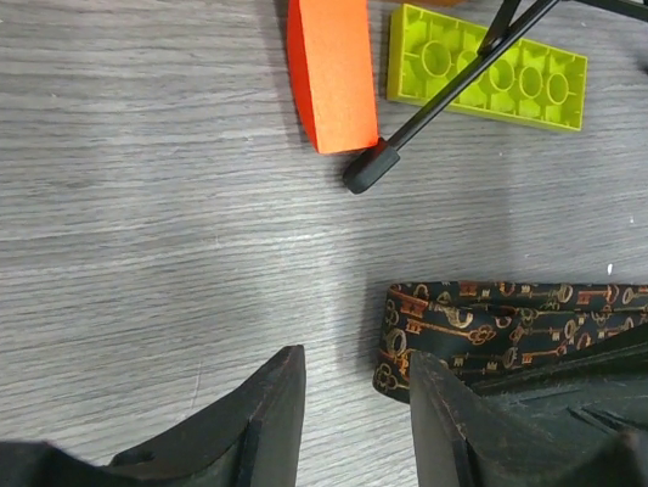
Does the hand's line of travel pass the orange block @ (330, 27) at a distance of 3 centimetres or less? Yes or no?
Answer: no
Along the gripper's forward direction, how far do the fingertips have left to the orange block @ (330, 27)? (Unit: centimeters)
Answer: roughly 9.2 centimetres
